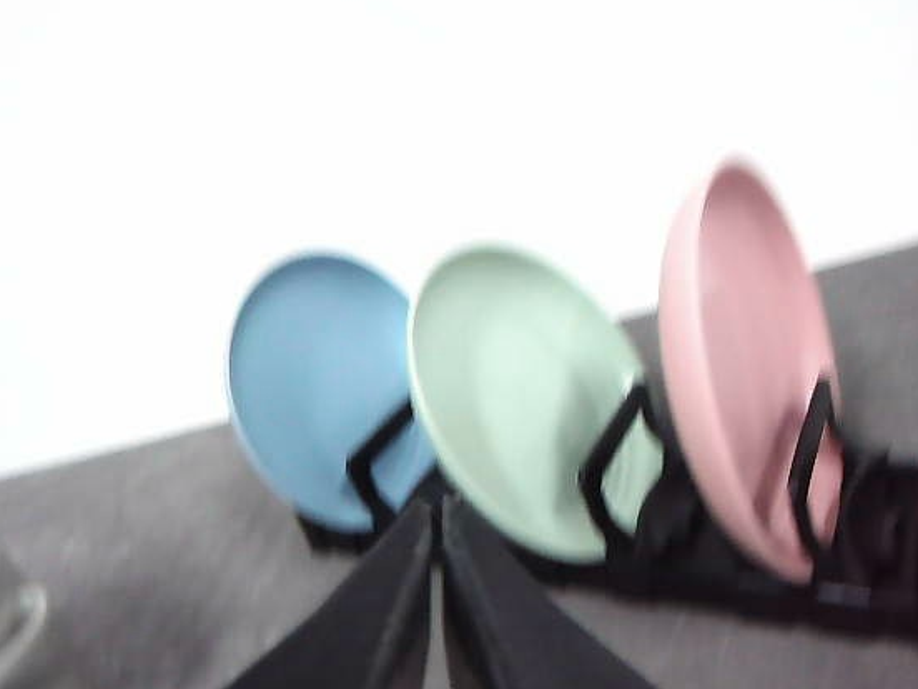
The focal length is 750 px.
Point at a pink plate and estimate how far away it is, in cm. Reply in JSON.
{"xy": [745, 346], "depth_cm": 42.0}
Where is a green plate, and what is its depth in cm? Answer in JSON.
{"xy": [521, 366], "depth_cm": 49.0}
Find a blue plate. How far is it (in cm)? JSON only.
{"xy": [316, 361], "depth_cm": 55.9}
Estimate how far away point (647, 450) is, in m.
0.48
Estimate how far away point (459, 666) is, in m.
0.10
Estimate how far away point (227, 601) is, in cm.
54.0
